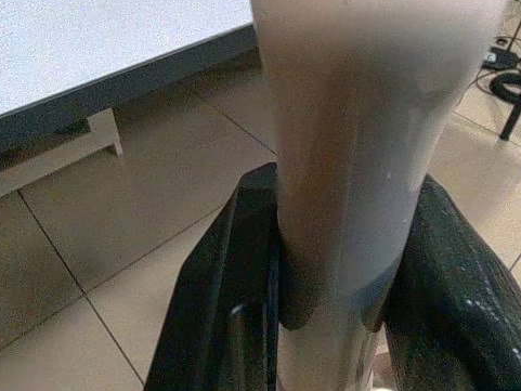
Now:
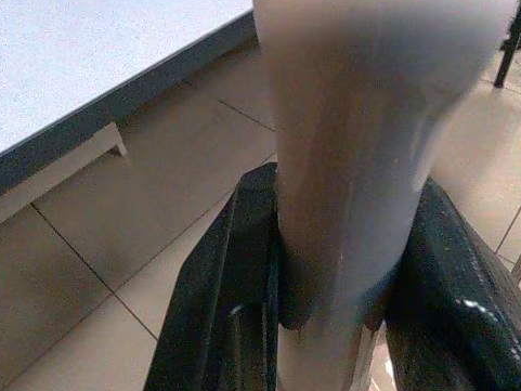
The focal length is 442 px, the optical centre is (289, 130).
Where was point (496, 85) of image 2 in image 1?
[502, 137]
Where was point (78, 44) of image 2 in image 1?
[90, 33]
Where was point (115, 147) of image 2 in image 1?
[111, 146]
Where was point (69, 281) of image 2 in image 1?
[43, 275]
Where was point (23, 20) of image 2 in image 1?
[37, 0]
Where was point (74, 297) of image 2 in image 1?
[44, 293]
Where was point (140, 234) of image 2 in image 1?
[123, 237]
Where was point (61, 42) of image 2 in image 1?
[73, 28]
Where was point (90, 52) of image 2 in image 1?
[102, 42]
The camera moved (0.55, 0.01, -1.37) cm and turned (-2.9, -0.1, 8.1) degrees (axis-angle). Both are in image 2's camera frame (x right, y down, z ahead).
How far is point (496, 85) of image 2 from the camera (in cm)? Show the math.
Match in image 1: (502, 137)
Lens distortion: small
With the camera's turn undone = (502, 137) rotated by (2.9, 0.1, -8.1) degrees = (501, 84)
Disparity in x = 501 - 496 = 5 px, too small to triangulate
Depth: about 121.9 cm
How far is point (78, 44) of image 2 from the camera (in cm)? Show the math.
Match in image 1: (90, 33)
Lens distortion: small
With the camera's turn undone = (90, 33) rotated by (2.9, 0.1, -8.1) degrees = (75, 39)
Disparity in y = 39 - 44 = -5 px, too small to triangulate
Depth: about 20.5 cm
